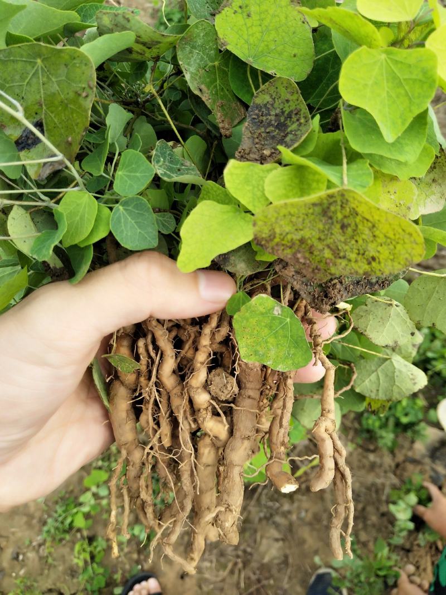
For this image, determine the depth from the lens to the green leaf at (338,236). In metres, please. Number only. 0.26
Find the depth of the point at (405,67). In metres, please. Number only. 0.26
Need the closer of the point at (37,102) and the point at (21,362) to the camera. point at (37,102)
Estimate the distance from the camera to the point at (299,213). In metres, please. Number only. 0.26
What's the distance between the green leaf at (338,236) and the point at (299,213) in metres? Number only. 0.02
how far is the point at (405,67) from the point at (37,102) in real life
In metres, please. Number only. 0.17
